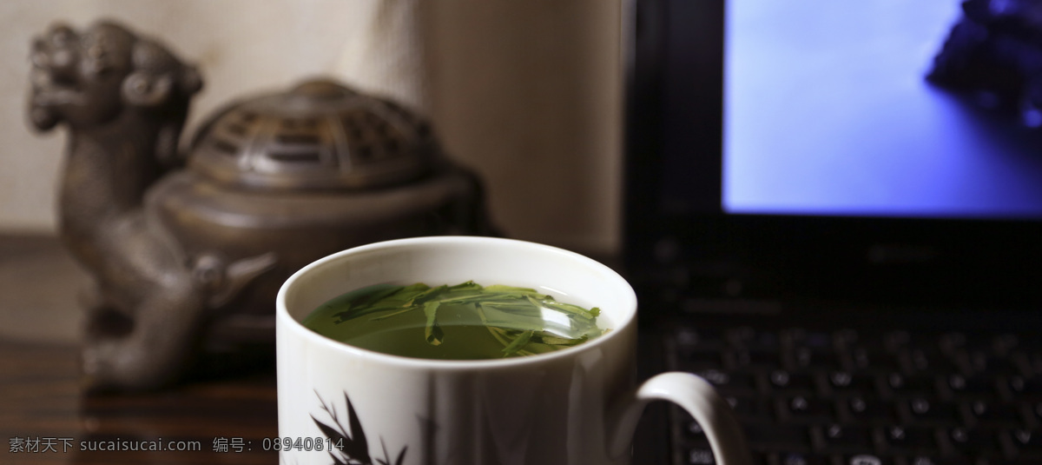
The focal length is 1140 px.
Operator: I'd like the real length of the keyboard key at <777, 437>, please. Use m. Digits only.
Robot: 0.019
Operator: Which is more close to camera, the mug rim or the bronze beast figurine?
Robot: mug rim
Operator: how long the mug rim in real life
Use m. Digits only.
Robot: 0.073
